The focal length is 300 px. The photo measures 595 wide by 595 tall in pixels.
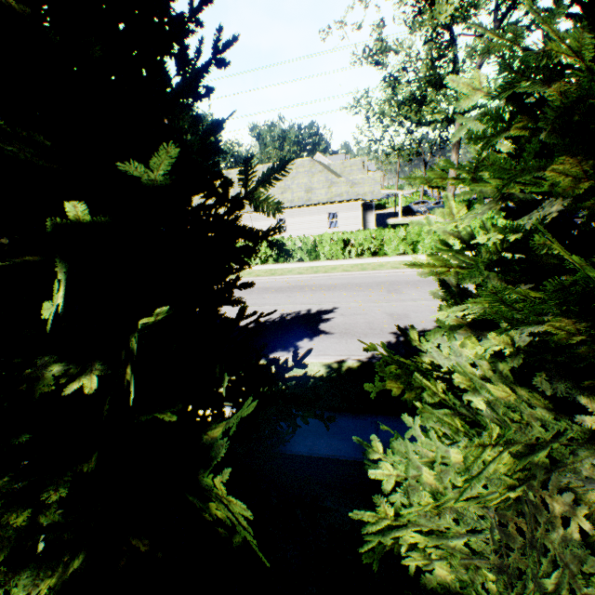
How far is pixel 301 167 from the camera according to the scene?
30484 millimetres

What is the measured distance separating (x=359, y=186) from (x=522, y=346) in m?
28.2

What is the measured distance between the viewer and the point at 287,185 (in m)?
29.6

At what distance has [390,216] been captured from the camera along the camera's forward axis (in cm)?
4172

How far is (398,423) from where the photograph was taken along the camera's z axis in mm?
5738

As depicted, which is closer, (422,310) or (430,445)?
(430,445)

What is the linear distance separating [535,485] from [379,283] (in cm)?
1282

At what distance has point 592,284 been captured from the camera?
108 cm

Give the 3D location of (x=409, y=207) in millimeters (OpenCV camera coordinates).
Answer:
(15333, -12279, 40719)

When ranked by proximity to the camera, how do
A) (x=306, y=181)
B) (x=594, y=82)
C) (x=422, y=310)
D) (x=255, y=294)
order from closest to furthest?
(x=594, y=82)
(x=422, y=310)
(x=255, y=294)
(x=306, y=181)

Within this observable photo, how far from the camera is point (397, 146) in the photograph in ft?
145

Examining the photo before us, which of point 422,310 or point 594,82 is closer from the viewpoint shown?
point 594,82

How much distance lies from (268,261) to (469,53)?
1686 centimetres

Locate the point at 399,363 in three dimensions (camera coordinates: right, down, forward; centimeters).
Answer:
(100, 65, 291)

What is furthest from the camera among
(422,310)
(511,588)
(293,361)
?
(422,310)

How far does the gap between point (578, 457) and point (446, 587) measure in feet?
5.00

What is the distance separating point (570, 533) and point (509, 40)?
236cm

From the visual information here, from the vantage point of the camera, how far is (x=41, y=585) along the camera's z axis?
1.26 meters

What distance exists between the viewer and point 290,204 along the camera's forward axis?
92.0 feet

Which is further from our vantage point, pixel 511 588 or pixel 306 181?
pixel 306 181

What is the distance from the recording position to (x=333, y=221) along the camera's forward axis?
2803cm

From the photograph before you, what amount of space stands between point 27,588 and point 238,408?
266 cm

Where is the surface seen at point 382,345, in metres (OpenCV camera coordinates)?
(0.76, 0.43, 2.66)
